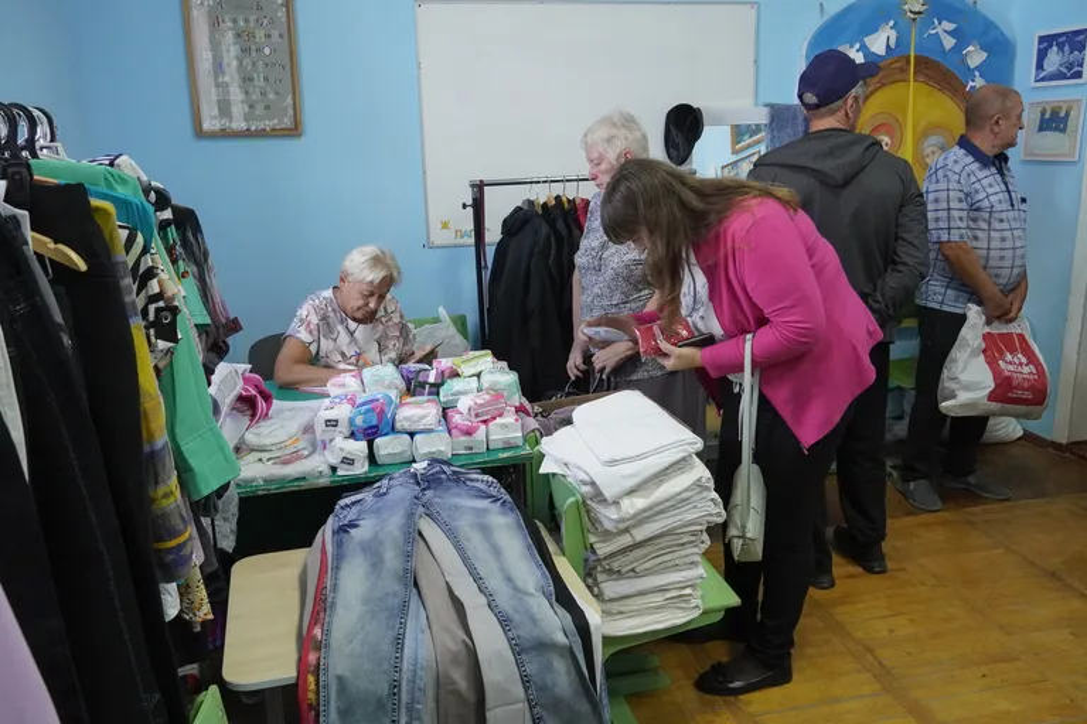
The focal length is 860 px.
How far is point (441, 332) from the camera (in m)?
3.46
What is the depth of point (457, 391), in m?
2.28
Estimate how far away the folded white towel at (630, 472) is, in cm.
187.9
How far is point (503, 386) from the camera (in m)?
2.28
